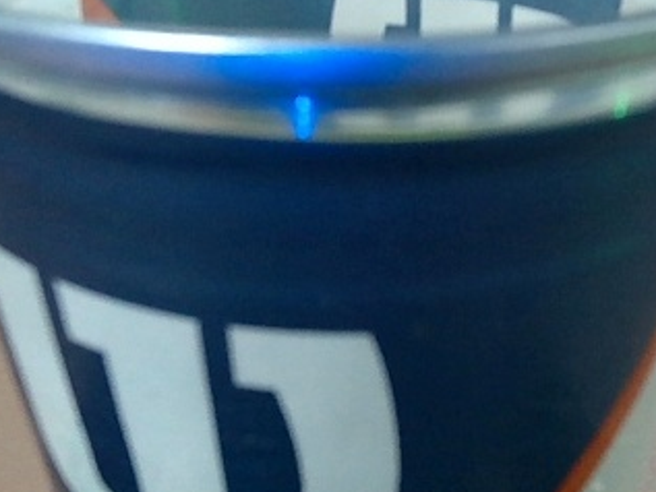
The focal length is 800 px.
Where along the depth axis is pixel [404, 451], counting from the camera (cm)? Leave out the unit.
Answer: 7.2
Tell me if pixel [474, 269] is beyond 10 cm from the camera. (Y/N)
Answer: N
does the camera sit more than 5 cm from the can @ [361, 340]
(Y/N)
Answer: Y
what is distance of pixel [296, 83] to the camera
In cm, please. Leave out the unit.
Answer: 5.7
How far is pixel [613, 205] from where the picture was taken (cm)? Leave out the unit.
Answer: 6.7
Estimate, in the real 3D scene, the distance from pixel [156, 222] to the can @ [361, 340]. In cm, please. Leave out the unit.
Answer: 1.9
Tell me if pixel [156, 222] is beyond 20 cm from the camera. (Y/N)
Answer: N
